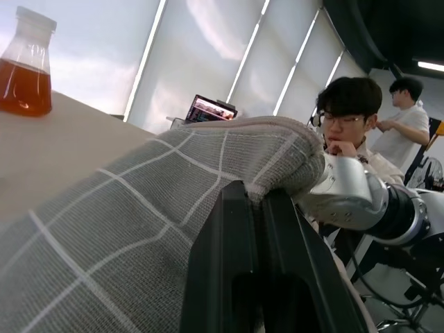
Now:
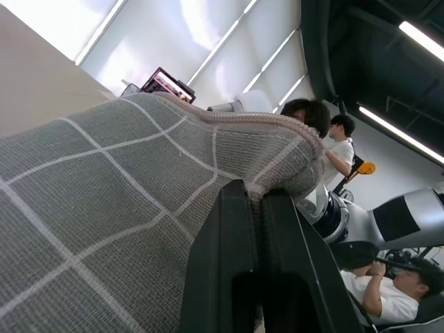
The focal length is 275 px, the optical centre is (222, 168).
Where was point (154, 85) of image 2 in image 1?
[196, 112]
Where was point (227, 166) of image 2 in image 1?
moved
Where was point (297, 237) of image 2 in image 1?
on the gripper
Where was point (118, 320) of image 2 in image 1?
on the gripper
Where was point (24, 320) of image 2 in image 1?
on the gripper
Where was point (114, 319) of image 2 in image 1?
on the gripper
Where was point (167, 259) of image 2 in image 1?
on the gripper
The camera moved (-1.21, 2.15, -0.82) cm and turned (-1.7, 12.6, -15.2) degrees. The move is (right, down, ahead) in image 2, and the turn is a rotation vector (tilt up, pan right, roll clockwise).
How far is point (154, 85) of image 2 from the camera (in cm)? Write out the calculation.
In image 1: (196, 112)
Lens distortion: small
Corrected for the turn = (196, 112) rotated by (1.7, -12.6, 15.2) degrees = (151, 88)
Disparity in x = 151 - 154 = -3 px, too small to triangulate
Depth ≈ 154.6 cm
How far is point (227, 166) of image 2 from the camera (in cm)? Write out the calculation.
In image 1: it moved, so can't triangulate
Depth ≈ 11.2 cm
